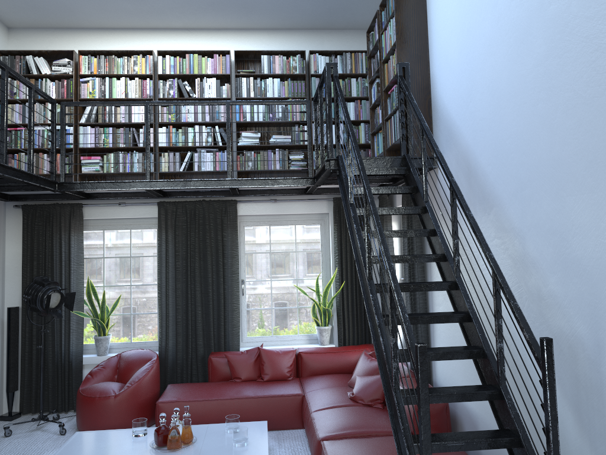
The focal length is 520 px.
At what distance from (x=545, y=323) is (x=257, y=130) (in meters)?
4.38

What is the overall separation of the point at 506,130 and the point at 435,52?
1.51 m

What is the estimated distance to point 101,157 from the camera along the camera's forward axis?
6284mm

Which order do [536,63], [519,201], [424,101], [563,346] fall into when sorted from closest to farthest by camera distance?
[563,346] < [536,63] < [519,201] < [424,101]

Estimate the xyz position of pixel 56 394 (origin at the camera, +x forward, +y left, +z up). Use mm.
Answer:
(5960, 2801, -2132)

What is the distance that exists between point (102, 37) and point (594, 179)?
19.2 feet

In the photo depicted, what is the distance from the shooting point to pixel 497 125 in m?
3.34

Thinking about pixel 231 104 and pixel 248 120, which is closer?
pixel 231 104

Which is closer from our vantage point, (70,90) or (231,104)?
(231,104)

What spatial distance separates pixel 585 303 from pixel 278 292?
4.36 meters

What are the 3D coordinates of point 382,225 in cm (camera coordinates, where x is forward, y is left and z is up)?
(601, -91, -22)

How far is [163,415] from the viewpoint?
4193 millimetres

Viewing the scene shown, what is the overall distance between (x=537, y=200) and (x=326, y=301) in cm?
371

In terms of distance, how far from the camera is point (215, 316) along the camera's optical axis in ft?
20.2

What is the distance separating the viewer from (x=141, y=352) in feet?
19.0

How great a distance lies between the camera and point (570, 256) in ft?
8.49

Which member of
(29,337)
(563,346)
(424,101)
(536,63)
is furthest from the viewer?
(29,337)

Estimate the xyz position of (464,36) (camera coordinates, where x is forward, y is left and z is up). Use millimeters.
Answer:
(3823, -1180, 1238)

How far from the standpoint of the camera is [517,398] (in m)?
3.16

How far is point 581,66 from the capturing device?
246cm

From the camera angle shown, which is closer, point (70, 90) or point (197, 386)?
point (197, 386)

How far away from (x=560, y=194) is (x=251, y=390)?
12.3 feet

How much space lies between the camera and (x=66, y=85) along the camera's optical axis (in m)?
6.08
